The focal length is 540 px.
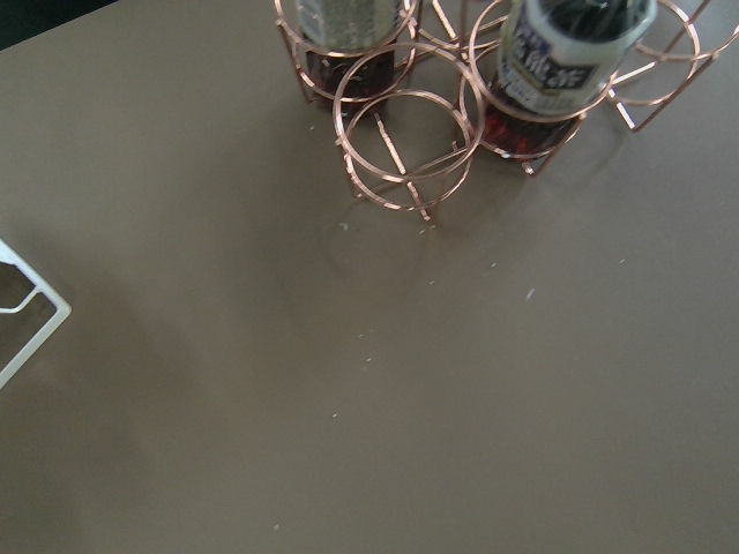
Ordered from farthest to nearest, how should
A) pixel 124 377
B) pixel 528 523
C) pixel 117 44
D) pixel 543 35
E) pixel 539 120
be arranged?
1. pixel 117 44
2. pixel 124 377
3. pixel 528 523
4. pixel 539 120
5. pixel 543 35

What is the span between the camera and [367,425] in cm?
39.8

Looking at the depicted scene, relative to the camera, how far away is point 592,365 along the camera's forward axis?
39.5 cm

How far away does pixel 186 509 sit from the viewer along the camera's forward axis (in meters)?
0.396

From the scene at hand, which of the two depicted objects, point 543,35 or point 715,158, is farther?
point 715,158

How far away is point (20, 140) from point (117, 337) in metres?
0.186

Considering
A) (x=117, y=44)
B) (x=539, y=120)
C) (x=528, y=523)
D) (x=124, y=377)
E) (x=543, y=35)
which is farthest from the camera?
(x=117, y=44)

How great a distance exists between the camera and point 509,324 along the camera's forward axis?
0.403 metres

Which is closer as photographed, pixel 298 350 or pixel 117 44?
pixel 298 350

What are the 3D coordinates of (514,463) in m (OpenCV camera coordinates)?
(0.104, 0.133, 0.388)

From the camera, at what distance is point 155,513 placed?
39.6 centimetres

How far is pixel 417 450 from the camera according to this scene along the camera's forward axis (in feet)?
1.292

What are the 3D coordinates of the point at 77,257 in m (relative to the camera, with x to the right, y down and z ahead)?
(-0.231, -0.018, 0.424)

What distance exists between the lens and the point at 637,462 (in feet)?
1.260

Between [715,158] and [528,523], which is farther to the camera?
[715,158]

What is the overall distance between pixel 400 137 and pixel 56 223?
0.930 ft

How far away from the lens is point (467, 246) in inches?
16.26

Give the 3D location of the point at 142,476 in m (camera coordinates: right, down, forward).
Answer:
(-0.170, 0.146, 0.400)

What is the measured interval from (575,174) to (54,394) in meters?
0.436

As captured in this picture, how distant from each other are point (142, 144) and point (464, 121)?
0.845 feet

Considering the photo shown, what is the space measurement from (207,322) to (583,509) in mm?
308

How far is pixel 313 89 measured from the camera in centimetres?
39.6

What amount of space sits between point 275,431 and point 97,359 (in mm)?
149
